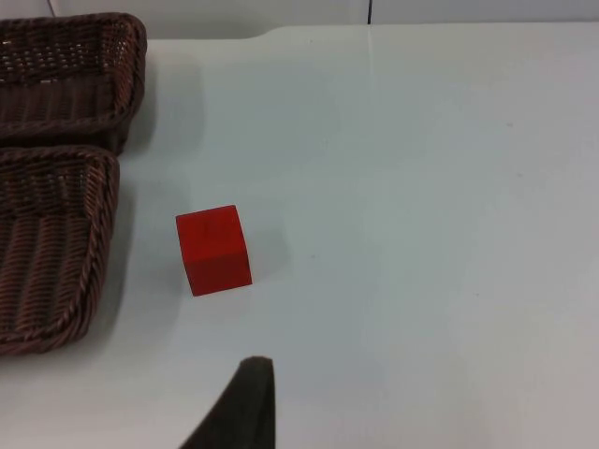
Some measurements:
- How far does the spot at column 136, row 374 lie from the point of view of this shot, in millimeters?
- 420 millimeters.
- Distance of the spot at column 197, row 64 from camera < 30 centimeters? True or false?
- False.
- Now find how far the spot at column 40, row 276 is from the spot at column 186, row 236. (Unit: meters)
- 0.13 meters.
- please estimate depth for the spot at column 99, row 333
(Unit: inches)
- 17 inches.
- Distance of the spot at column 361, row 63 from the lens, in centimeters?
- 67 centimeters.
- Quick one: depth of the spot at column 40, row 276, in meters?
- 0.46 meters.
